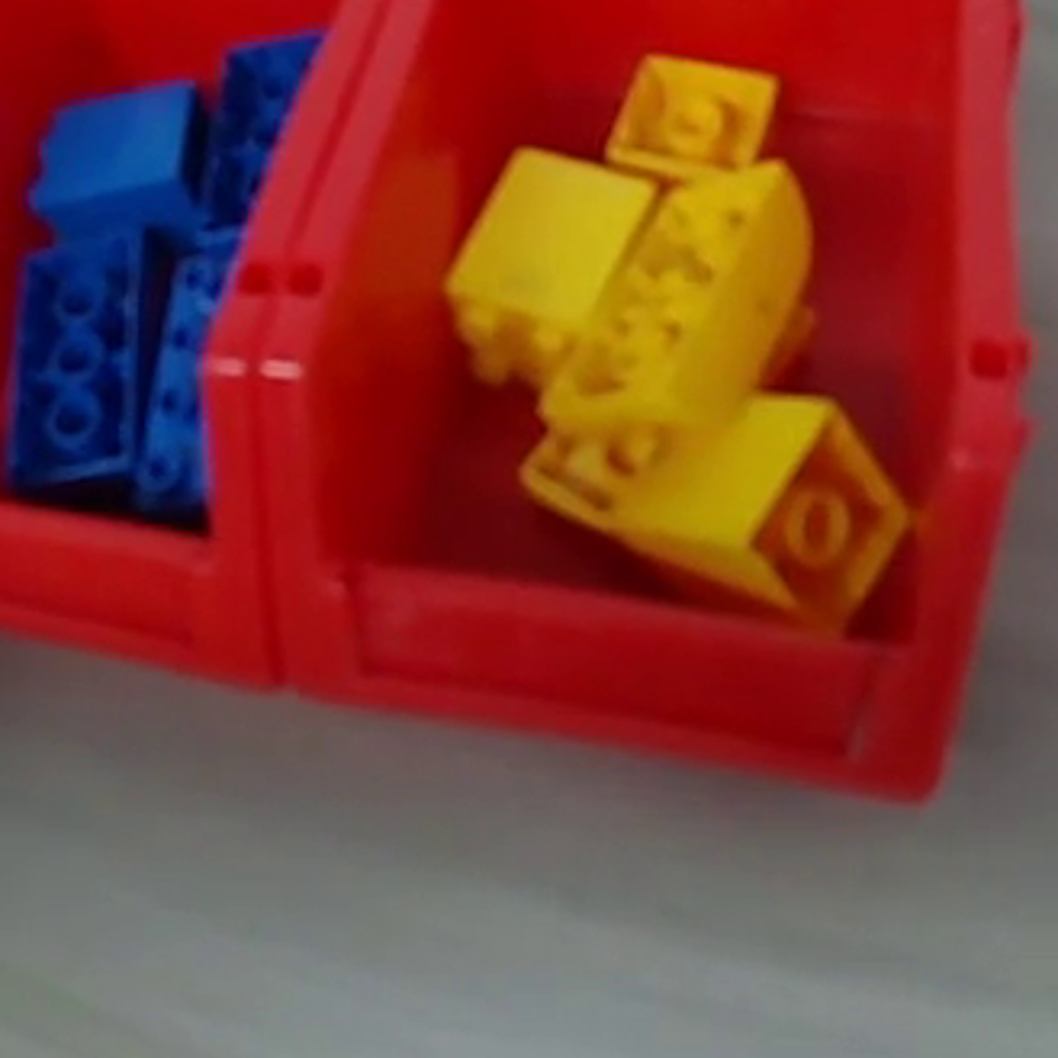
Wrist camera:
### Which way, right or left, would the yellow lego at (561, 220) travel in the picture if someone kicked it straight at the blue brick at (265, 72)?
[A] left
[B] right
A

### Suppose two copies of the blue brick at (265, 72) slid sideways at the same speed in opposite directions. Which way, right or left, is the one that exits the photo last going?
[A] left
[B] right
B

